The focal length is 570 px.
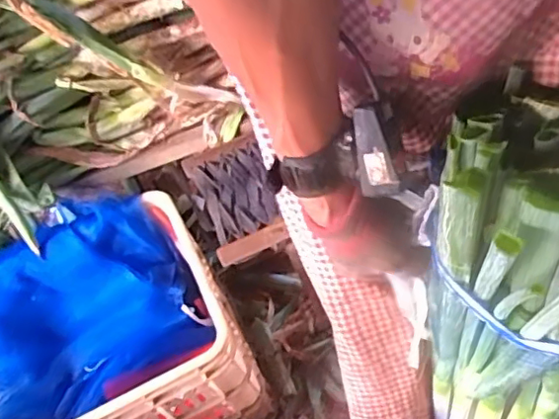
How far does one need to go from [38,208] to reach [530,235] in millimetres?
846

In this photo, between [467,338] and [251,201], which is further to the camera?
[251,201]

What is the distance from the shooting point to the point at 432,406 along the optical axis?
2.315 ft

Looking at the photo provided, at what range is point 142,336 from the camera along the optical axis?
103.8 cm

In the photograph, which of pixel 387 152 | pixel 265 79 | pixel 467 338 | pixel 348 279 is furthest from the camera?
pixel 348 279

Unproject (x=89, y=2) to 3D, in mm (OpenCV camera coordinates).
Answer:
(-299, -328, 1022)

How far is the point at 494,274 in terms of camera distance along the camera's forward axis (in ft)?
1.246

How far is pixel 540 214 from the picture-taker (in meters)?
0.364

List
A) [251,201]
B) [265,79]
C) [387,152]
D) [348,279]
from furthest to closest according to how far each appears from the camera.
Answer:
[251,201] → [348,279] → [387,152] → [265,79]

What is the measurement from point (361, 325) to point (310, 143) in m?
0.266

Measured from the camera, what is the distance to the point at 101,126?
1029mm

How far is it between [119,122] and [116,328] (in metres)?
0.356

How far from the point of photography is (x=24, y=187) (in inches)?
39.27

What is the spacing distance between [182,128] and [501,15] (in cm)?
73.4

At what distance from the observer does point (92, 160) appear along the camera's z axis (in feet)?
3.354

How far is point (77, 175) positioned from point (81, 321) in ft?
0.825

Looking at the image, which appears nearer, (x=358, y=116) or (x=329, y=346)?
(x=358, y=116)

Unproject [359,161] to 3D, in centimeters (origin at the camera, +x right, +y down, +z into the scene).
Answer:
(6.0, -3.3, 41.5)

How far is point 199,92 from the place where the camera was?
1048 millimetres

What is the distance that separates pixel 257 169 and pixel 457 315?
0.542 m

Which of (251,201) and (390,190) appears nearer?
(390,190)

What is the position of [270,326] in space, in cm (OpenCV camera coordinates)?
(-1.4, 23.0, 109.9)

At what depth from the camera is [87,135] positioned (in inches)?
40.25
